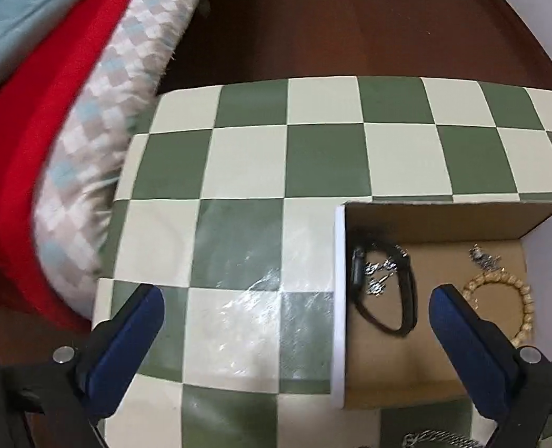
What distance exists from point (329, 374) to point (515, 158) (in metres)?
0.269

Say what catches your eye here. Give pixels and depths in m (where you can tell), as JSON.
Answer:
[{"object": "black watch", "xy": [383, 322], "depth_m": 0.222}, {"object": "beige bead bracelet", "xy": [527, 297]}, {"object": "open cardboard box", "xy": [450, 216], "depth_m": 0.193}, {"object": "green-and-cream checkered table", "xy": [323, 150], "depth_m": 0.285}]

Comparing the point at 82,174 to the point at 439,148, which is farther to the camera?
the point at 82,174

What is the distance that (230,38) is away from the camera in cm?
101.6

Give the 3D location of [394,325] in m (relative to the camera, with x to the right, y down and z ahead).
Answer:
(0.086, 0.077, 0.220)

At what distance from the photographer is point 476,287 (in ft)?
0.716

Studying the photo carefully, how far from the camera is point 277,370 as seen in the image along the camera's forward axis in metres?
0.221

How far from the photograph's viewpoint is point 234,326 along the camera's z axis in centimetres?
23.7

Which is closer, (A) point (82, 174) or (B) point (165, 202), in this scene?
(B) point (165, 202)

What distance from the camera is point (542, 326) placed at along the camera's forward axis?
7.20 inches

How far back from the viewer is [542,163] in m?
0.248

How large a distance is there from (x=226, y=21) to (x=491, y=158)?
3.798ft

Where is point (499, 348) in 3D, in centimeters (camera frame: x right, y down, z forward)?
(6.0, 3.6, 6.8)

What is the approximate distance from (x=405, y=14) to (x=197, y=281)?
126.2cm

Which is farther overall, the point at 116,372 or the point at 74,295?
the point at 74,295

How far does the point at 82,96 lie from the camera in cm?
33.1

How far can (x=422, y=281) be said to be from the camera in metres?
0.229

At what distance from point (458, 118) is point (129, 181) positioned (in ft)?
1.120
